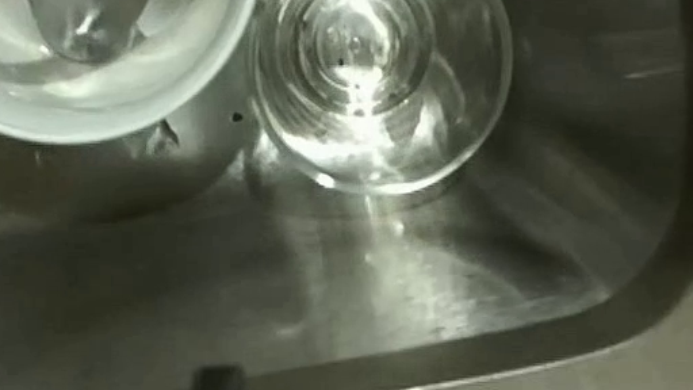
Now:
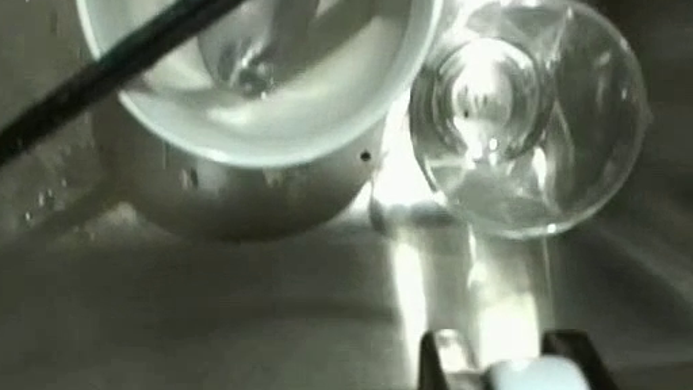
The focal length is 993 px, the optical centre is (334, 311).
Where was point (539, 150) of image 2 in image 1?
[421, 95]
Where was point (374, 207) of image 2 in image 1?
[250, 172]
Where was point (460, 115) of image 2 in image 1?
[336, 64]
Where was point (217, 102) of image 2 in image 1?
[57, 74]
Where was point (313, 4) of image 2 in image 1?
out of view
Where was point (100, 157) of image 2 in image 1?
out of view
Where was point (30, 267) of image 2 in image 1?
out of view
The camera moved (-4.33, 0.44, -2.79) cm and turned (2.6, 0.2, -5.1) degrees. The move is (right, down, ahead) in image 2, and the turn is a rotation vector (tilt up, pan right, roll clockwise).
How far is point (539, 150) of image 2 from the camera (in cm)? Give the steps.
Same point in image 1: (421, 95)
Lens distortion: small
Without the rotation = (421, 95) rotated by (-2.6, -0.2, 5.1) degrees = (433, 150)
Parallax in x = 433 - 539 = -106 px
Pixels from centre = 433 - 334 = 99 px
Depth = (focal length · move right - pixels from centre · move ahead) / parallax = (993 · (-4.33) - 99 · (-2.79)) / (-106) = (-4299.69 - (-276.21)) / (-106) = -4023.48 / (-106) = 38.0 cm
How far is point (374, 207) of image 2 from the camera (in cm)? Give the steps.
Same point in image 1: (250, 172)
Lens distortion: small
Without the rotation = (250, 172) rotated by (-2.6, -0.2, 5.1) degrees = (258, 211)
Parallax in x = 258 - 374 = -116 px
Pixels from centre = 258 - 334 = -76 px
Depth = (focal length · move right - pixels from centre · move ahead) / parallax = (993 · (-4.33) - (-76) · (-2.79)) / (-116) = (-4299.69 - 212.04) / (-116) = -4511.73 / (-116) = 38.9 cm
